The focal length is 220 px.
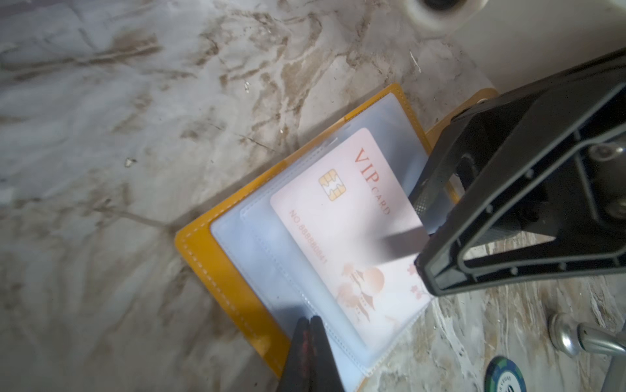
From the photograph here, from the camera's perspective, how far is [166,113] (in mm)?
98

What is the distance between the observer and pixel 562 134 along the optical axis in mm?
68

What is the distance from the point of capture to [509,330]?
0.528 ft

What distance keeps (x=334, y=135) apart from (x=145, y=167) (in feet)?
0.291

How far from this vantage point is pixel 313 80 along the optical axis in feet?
0.440

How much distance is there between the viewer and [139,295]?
0.082m

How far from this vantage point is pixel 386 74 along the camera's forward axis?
6.36 inches

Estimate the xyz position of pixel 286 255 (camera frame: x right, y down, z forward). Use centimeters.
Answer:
(-1.0, 1.9, 9.4)

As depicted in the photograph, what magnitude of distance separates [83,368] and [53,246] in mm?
40

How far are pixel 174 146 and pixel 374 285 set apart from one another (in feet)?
0.345

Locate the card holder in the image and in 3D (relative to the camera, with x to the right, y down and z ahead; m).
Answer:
(209,257), at (-0.040, 0.019, 0.089)

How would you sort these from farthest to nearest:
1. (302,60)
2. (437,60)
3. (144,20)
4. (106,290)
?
(437,60) > (302,60) > (144,20) > (106,290)

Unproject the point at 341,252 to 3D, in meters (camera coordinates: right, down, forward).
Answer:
(0.014, 0.019, 0.097)

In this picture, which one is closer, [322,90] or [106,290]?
[106,290]

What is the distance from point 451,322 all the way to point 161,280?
163 millimetres

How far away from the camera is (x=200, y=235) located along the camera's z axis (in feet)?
0.292

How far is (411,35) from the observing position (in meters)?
0.184

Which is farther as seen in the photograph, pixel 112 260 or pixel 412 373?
pixel 412 373
